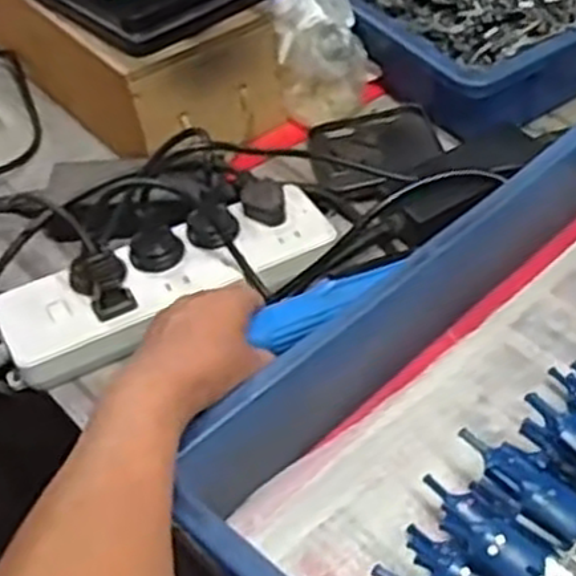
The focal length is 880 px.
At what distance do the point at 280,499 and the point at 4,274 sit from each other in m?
0.299

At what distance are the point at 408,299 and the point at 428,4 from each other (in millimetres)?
325

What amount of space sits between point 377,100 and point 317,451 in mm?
380

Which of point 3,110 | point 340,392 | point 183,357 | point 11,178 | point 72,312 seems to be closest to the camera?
point 183,357

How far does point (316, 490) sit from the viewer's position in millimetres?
514

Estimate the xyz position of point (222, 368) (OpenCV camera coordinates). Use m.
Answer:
(-0.033, 0.042, 0.470)

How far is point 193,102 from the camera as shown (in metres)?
0.726

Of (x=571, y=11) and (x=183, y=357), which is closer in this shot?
(x=183, y=357)

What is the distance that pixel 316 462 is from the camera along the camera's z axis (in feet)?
1.739

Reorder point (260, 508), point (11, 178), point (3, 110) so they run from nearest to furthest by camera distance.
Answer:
1. point (260, 508)
2. point (11, 178)
3. point (3, 110)

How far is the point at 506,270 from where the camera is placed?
0.639 meters

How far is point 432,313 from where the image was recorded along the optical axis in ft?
1.985

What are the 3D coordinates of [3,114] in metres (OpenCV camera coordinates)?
(-0.251, -0.154, 0.863)

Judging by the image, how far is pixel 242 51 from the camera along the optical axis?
743 millimetres

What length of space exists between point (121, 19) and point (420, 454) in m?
0.383

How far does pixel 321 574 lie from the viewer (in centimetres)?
47.5

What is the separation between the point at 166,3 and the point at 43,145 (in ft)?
0.663

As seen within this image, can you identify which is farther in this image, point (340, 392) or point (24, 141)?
point (24, 141)

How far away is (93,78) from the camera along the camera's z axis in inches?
28.99

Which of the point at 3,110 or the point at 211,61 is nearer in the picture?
the point at 211,61

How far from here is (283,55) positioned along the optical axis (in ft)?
2.552

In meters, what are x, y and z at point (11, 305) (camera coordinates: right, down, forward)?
(-0.180, 0.014, 0.625)

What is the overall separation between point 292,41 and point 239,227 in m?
0.212
